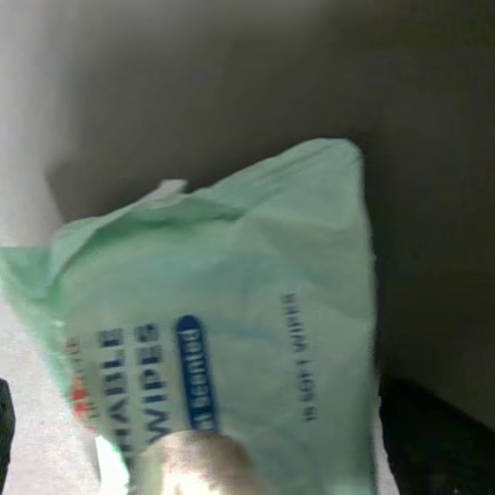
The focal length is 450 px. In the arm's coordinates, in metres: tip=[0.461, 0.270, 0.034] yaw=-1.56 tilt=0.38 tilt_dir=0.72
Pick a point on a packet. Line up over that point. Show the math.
Packet: pixel (193, 297)
Spot straight below the gripper: (189, 406)
Gap right in the image ≈ 0.001 m
Gap up in the image ≈ 0.025 m
Image right, in the arm's axes = (cos(yaw), sin(yaw)) = (cos(-1.56), sin(-1.56)) = (0.011, -1.000)
Image up, in the arm's axes = (-sin(yaw), cos(yaw)) = (1.000, 0.011)
Move = gap right · image right + gap up · image up = 0.001 · (0.011, -1.000) + 0.025 · (1.000, 0.011) = (0.025, -0.001) m
Target = tip + move = (0.461, 0.270) + (0.025, -0.001) = (0.486, 0.269) m
Distance to move = √(0.025² + (-0.001)²) = 0.025 m
Lined up before the move (within 0.02 m)? 0.025 ≥ 0.02, so no
